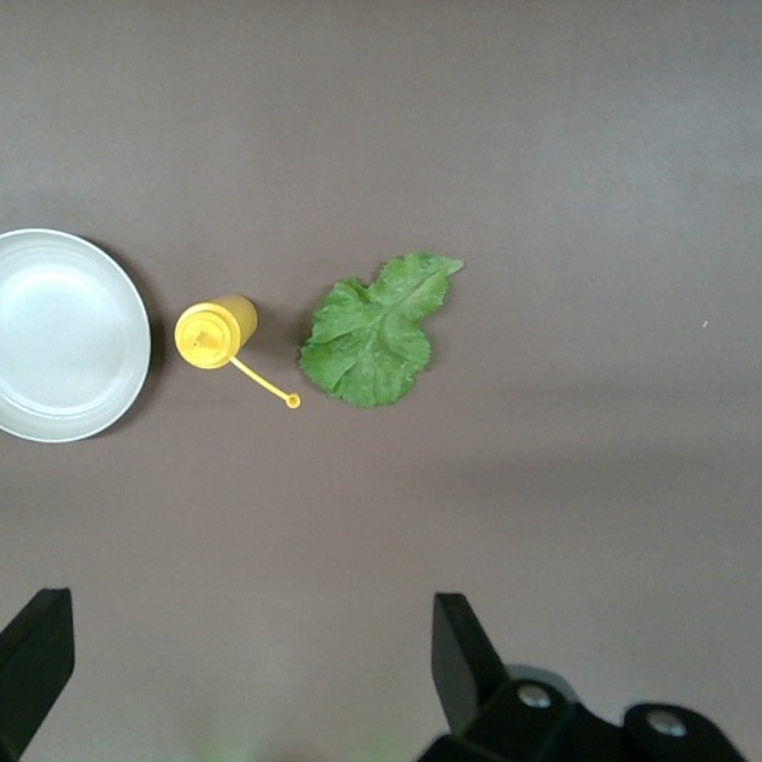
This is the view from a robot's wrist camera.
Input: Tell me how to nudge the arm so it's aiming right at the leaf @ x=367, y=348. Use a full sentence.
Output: The gripper is lined up with the leaf @ x=367, y=348 once it moves 7.9 cm to the right and 4.4 cm up.
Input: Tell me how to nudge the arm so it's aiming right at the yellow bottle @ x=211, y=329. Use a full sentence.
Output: The gripper is lined up with the yellow bottle @ x=211, y=329 once it moves 4.9 cm to the left and 6.6 cm up.
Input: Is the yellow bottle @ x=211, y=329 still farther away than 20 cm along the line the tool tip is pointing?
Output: Yes
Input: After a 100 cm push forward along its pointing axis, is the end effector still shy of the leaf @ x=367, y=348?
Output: No
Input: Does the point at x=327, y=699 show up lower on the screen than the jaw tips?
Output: Yes.
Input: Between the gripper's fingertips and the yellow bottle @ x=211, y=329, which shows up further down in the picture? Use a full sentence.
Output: In the picture, the gripper's fingertips appear further down.
